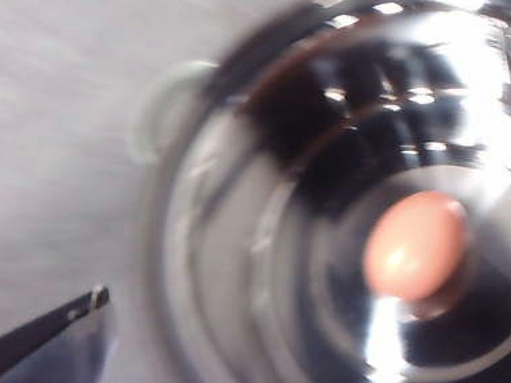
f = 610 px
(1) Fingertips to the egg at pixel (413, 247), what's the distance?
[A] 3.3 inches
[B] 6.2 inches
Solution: B
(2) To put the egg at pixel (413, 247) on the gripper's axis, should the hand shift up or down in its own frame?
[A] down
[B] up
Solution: A
